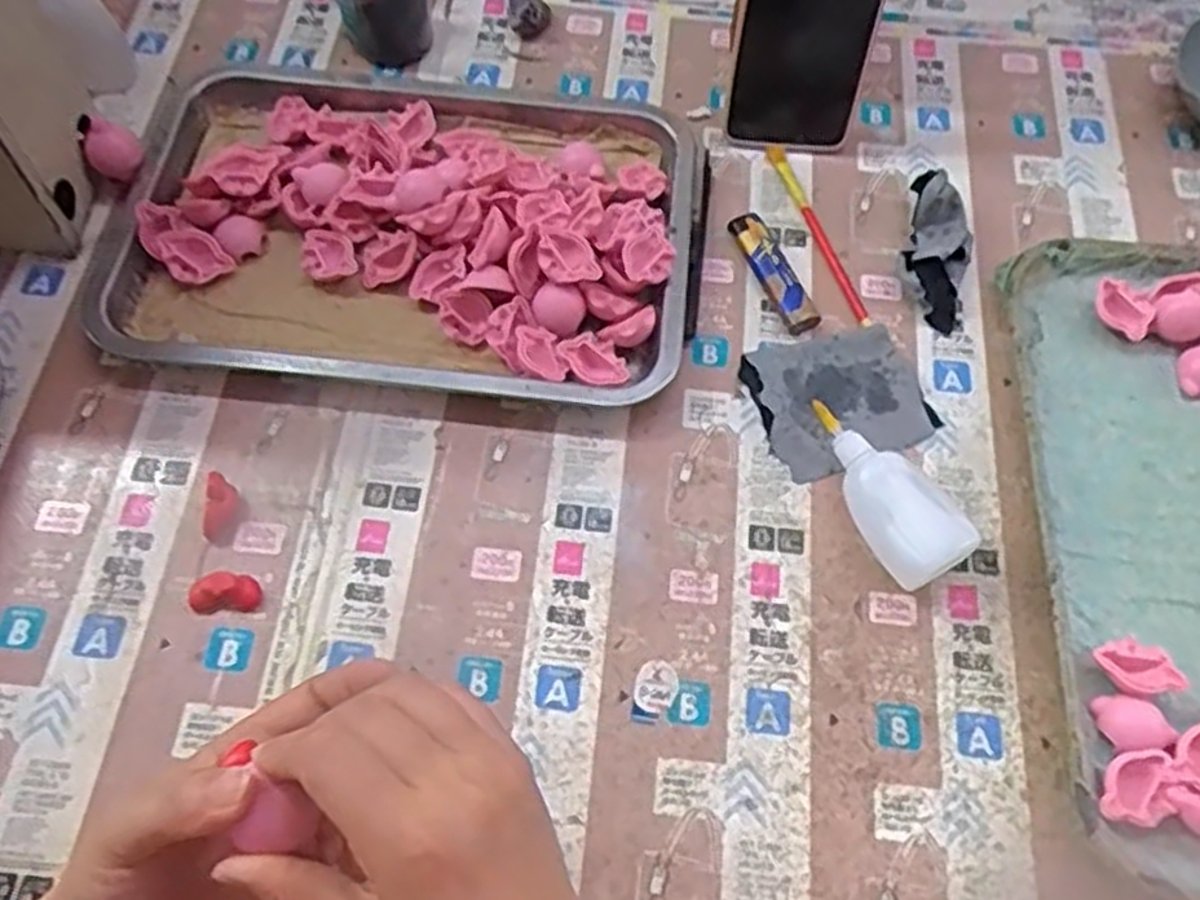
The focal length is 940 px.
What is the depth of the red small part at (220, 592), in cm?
44.8
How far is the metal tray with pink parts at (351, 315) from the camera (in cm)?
53.8
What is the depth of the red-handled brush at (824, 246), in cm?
55.3
